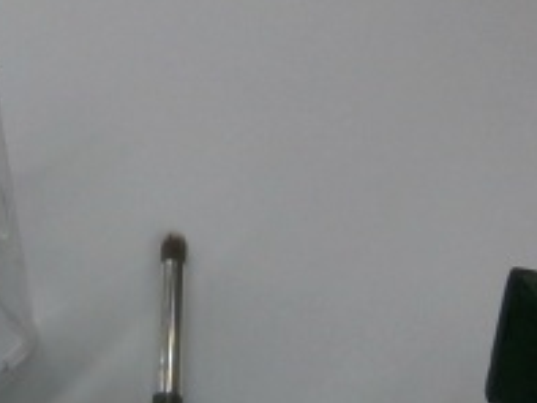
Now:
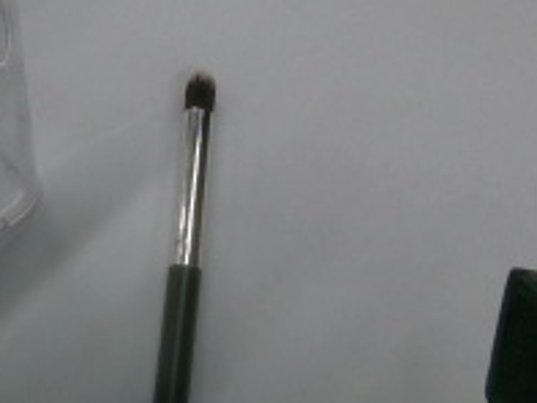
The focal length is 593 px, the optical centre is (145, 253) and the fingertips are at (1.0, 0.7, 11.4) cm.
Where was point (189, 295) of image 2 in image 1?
out of view
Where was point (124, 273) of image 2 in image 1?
out of view
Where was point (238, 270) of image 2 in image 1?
[218, 396]
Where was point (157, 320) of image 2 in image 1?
out of view
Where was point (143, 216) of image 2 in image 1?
[127, 355]
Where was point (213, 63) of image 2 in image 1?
[186, 226]
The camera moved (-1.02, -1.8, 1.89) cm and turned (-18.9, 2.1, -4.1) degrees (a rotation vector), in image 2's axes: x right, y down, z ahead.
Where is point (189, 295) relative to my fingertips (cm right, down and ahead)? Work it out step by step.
In image 1: out of view, so can't triangulate
Depth ≈ 13.6 cm
Right of the camera = (x - centre x) × depth / focal length = (189 - 145) × 13.6 / 593 = 1.0 cm
Down from the camera = (y - centre y) × depth / focal length = (295 - 253) × 13.6 / 593 = 1.0 cm
Offset = (right, down, depth) - fingertips = (1.0, 1.0, 13.6) - (1.0, 0.7, 11.4) = (0.0, 0.3, 2.2) cm
Between the fingers? no
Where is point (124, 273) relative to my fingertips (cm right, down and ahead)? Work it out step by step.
In image 1: out of view, so can't triangulate
Depth ≈ 14.0 cm
Right of the camera = (x - centre x) × depth / focal length = (124 - 145) × 14.0 / 593 = -0.5 cm
Down from the camera = (y - centre y) × depth / focal length = (273 - 253) × 14.0 / 593 = 0.5 cm
Offset = (right, down, depth) - fingertips = (-0.5, 0.5, 14.0) - (1.0, 0.7, 11.4) = (-1.5, -0.2, 2.6) cm
Between the fingers? no
